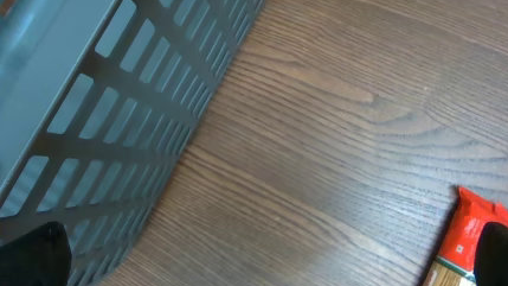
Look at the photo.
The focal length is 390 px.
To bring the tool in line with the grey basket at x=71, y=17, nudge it left.
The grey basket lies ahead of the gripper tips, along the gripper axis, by 46 mm.
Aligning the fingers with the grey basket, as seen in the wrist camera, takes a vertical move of 46 mm up.
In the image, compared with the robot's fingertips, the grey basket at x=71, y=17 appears higher.
